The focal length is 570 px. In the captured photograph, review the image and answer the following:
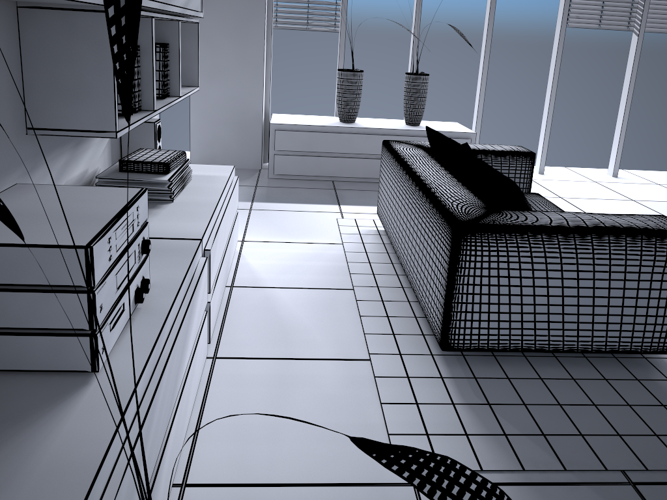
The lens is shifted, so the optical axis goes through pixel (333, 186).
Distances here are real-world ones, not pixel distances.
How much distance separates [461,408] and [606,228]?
0.79m

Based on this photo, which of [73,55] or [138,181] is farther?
[138,181]

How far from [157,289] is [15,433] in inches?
23.3

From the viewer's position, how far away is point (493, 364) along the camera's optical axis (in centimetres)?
211

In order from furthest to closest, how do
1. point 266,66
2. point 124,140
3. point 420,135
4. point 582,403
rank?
point 266,66
point 420,135
point 124,140
point 582,403

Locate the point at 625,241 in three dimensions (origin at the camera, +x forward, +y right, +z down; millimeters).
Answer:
(1987, 1011, 191)

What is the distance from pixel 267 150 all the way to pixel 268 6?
124 cm

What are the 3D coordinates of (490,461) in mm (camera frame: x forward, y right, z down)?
(1617, 443, 777)

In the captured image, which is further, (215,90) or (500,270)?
(215,90)

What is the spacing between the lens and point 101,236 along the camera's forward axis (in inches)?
44.9

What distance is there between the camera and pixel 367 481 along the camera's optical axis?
152 cm

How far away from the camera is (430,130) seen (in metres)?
3.22

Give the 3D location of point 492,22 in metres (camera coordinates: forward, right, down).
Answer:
(5.02, 1.39, -1.43)

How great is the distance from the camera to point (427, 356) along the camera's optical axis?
7.03ft

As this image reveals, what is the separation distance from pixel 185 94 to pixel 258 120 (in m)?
1.81

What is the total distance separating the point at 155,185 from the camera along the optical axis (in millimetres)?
2264

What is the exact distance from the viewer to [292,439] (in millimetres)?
1663

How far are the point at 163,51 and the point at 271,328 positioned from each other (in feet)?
4.56

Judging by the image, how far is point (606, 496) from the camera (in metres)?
1.52

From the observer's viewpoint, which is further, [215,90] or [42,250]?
[215,90]

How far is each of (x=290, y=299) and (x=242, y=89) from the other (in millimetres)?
2628

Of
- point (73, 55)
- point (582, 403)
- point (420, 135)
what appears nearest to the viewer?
point (73, 55)

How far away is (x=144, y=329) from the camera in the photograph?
1339 mm
